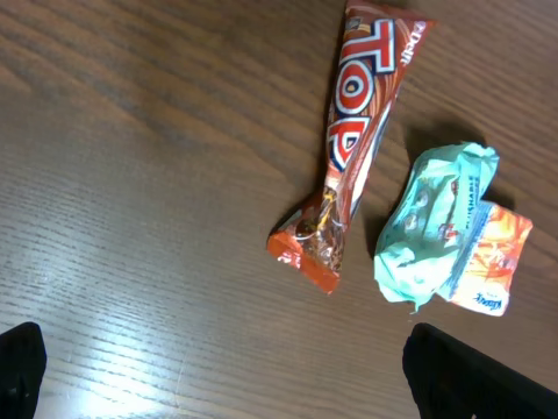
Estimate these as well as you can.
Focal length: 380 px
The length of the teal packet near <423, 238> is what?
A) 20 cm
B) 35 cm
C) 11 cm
C
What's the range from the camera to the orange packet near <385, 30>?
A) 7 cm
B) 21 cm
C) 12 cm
B
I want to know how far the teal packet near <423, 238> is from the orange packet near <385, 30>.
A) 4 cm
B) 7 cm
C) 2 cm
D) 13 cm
D
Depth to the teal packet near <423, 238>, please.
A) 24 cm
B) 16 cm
A
